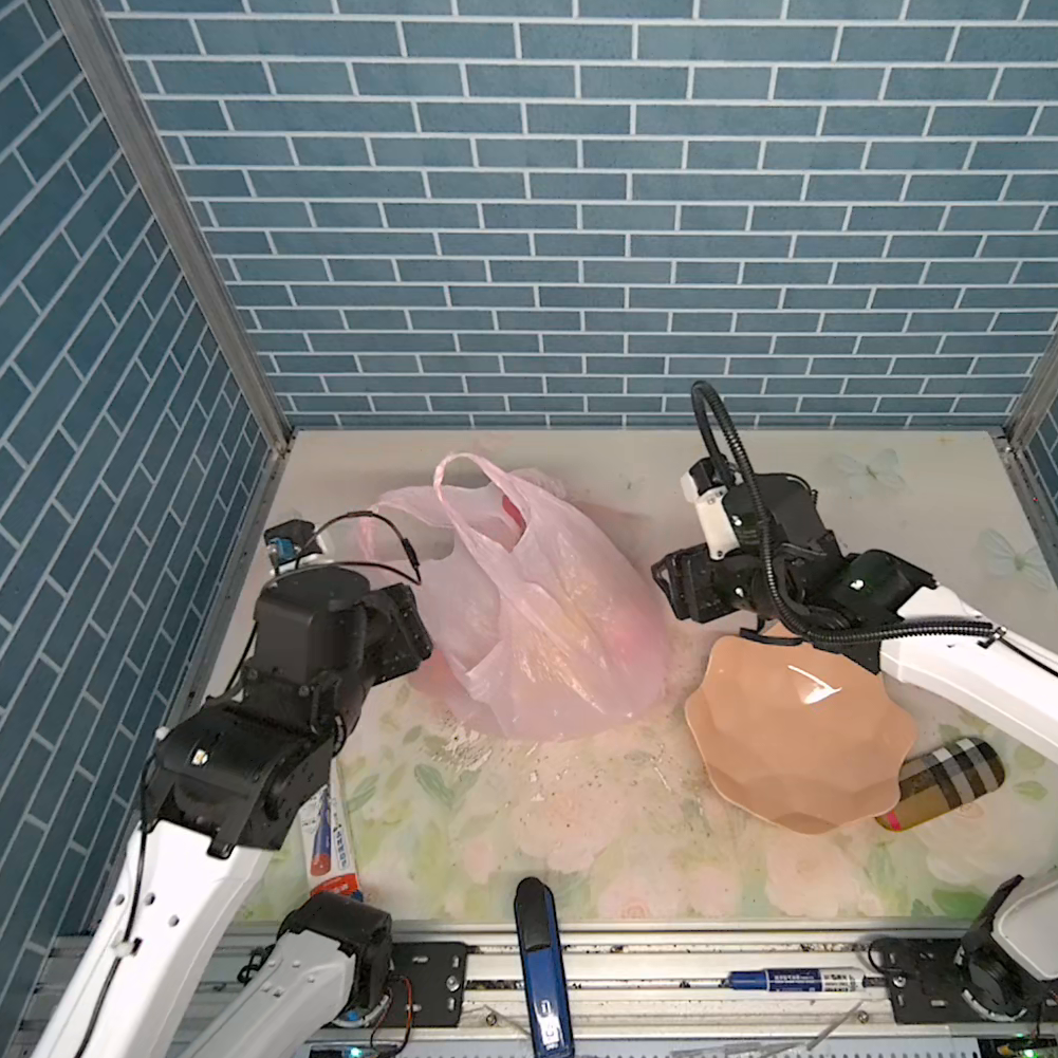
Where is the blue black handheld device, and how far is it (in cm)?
(536, 919), 77.4 cm
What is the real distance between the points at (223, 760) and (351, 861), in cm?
43.5
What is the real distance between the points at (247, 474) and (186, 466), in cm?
17.1
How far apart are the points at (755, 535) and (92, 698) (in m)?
0.73
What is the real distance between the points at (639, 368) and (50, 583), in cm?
77.4
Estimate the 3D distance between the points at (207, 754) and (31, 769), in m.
0.45
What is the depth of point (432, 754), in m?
0.90
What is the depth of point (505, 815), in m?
0.86
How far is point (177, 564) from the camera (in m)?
1.00
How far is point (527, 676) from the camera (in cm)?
83.8
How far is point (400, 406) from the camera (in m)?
1.25
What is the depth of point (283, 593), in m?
0.49
